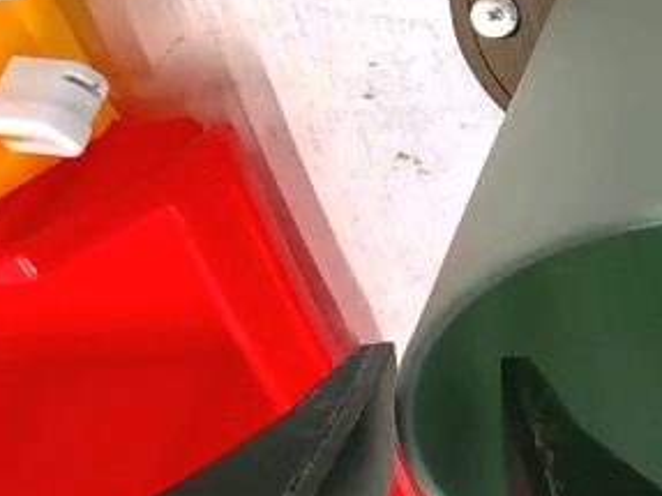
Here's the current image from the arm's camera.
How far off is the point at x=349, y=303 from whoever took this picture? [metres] The depth is 0.344 metres.
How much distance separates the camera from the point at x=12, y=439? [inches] Depth: 14.5 inches.
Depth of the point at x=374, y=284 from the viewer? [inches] Its depth is about 13.2 inches.
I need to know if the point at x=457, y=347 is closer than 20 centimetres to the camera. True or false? True.
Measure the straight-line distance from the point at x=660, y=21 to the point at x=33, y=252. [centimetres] My estimate is 17.2 centimetres.
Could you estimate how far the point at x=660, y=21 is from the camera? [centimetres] Looks like 13.9 centimetres.
